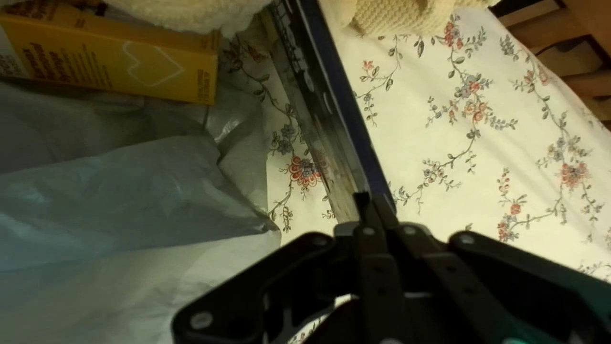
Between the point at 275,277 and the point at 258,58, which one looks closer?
the point at 275,277

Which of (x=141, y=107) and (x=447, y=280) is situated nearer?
(x=447, y=280)

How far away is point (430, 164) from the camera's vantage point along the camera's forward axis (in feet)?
1.17

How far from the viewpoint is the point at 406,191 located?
0.35 metres

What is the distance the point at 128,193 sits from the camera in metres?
0.18

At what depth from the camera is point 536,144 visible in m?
0.39

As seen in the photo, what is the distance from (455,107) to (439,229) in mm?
128

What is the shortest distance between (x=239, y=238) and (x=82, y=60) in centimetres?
14.0

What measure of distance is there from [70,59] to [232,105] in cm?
10.3

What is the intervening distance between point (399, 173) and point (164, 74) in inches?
9.10

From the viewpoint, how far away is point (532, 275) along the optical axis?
102 mm

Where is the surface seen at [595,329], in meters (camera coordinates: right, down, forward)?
(0.072, 0.039, 0.087)

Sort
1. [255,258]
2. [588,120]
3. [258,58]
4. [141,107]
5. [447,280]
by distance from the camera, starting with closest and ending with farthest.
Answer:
[447,280]
[255,258]
[141,107]
[258,58]
[588,120]

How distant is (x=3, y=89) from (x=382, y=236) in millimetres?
231

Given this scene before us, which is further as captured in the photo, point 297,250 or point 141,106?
point 141,106

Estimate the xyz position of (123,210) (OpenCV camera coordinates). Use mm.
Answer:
(-87, 17, 165)

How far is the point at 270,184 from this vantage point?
1.038 feet

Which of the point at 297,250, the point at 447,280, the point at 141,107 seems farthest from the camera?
the point at 141,107

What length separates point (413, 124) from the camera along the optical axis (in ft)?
1.13

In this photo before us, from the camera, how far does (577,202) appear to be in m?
0.42

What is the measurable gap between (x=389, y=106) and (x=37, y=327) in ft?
0.99

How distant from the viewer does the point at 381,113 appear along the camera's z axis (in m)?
0.34

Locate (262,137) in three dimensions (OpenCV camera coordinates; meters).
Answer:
(-0.036, -0.029, 0.277)
